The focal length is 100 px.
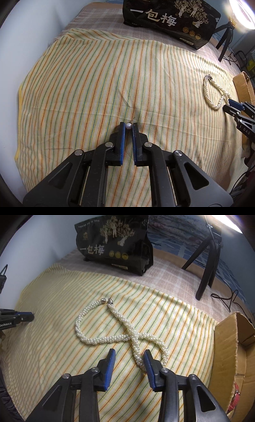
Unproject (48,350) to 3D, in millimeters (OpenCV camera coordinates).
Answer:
(-138, 42, 124)

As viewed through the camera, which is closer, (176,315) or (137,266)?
(176,315)

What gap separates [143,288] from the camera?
0.17 metres

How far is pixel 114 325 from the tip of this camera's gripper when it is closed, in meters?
0.05

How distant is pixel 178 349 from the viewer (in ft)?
0.41

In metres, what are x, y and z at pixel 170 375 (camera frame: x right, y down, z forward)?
(0.034, 0.041, 0.067)

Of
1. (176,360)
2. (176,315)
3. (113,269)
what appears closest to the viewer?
(176,360)

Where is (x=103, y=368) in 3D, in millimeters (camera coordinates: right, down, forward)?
(-22, 38, 79)

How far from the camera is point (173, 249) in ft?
1.15

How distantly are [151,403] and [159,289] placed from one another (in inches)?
7.60

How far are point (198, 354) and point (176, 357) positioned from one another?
42 millimetres

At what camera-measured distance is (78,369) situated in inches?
4.50

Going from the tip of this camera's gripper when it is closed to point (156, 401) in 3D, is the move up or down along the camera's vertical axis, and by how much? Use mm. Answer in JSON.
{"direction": "down", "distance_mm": 60}

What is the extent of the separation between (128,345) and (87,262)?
0.28 m

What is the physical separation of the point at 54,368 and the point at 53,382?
0.081ft

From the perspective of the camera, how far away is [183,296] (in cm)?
17.5

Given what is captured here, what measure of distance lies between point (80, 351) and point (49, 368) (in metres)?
0.07

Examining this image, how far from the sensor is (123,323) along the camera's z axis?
14.2 cm

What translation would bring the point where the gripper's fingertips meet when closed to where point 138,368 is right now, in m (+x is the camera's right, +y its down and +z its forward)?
(0.012, 0.018, -0.013)

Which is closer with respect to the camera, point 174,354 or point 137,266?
point 174,354

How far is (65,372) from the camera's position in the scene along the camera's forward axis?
0.11 meters

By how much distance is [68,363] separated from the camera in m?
0.12

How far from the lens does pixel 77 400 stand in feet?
0.31

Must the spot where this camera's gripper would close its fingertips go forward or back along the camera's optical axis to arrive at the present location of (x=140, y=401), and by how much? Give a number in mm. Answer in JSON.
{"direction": "back", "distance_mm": 33}

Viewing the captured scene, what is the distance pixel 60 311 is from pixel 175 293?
232mm

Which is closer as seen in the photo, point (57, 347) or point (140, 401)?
point (140, 401)

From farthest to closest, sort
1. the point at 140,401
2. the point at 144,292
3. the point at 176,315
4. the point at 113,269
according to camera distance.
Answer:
the point at 113,269 > the point at 144,292 > the point at 176,315 > the point at 140,401
